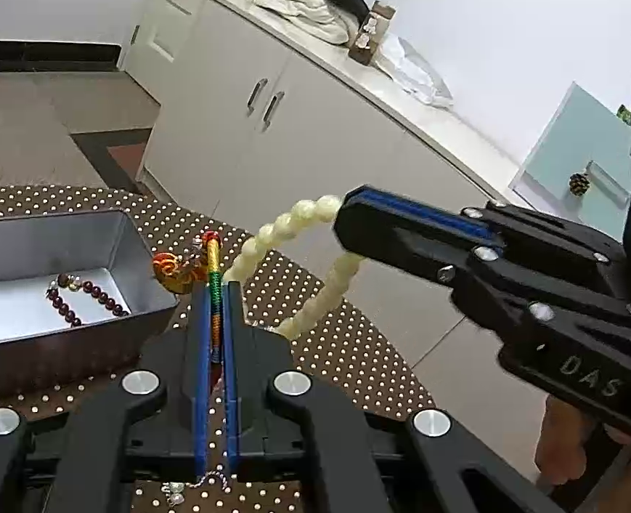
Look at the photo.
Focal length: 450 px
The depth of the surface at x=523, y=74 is 46.6 in.
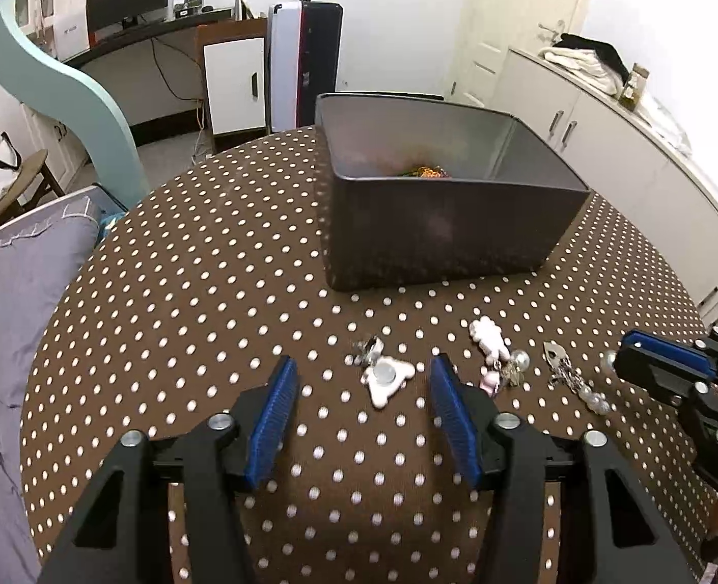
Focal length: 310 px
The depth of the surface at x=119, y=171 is 18.1 in.
